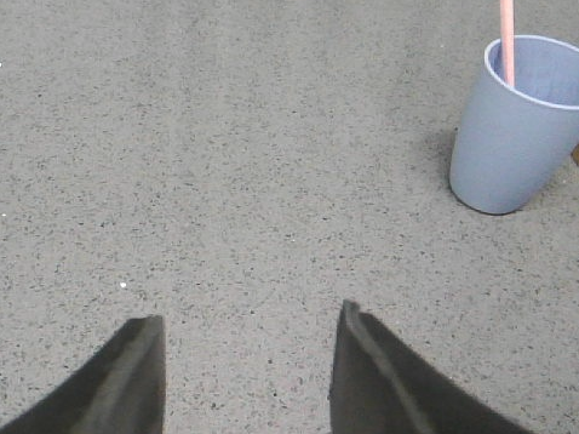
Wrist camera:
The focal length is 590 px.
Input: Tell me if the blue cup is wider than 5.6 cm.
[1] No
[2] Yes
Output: 2
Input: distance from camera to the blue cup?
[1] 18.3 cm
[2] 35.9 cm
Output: 2
